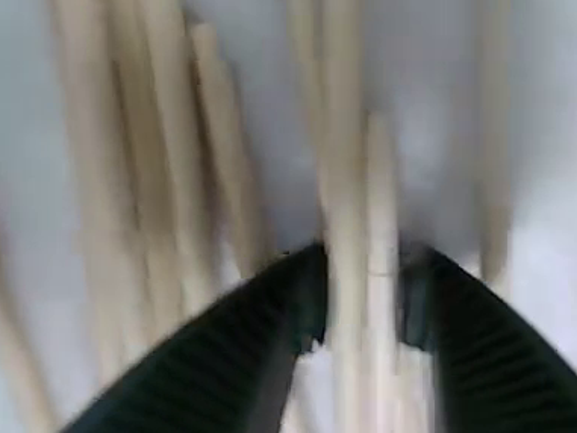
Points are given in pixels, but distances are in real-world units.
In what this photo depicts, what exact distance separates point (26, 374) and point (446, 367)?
0.09 meters

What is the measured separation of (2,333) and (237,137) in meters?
0.06

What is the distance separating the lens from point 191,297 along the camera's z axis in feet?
0.43

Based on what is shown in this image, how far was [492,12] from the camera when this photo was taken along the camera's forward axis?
111 mm

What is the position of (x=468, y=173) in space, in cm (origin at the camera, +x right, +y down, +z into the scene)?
(3.3, -0.8, 12.3)

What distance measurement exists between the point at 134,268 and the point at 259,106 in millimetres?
38

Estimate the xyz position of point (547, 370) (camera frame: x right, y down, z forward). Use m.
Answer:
(0.036, 0.022, 0.096)

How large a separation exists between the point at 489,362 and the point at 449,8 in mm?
57

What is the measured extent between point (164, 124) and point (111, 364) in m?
0.05

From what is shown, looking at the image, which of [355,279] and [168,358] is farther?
[355,279]

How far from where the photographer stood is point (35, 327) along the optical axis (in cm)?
14.1

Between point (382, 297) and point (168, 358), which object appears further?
point (382, 297)

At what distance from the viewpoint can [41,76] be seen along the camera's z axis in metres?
0.12

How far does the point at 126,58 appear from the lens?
115 millimetres

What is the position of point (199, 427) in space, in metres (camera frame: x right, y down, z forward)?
(-0.011, 0.027, 0.093)

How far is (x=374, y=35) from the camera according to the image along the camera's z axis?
11.4cm

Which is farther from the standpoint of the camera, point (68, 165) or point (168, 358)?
point (68, 165)

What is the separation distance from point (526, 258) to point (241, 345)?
0.191ft

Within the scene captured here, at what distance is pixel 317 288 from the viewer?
4.92 inches

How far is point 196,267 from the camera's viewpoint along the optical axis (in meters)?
0.13

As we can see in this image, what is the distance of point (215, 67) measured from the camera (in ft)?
0.38
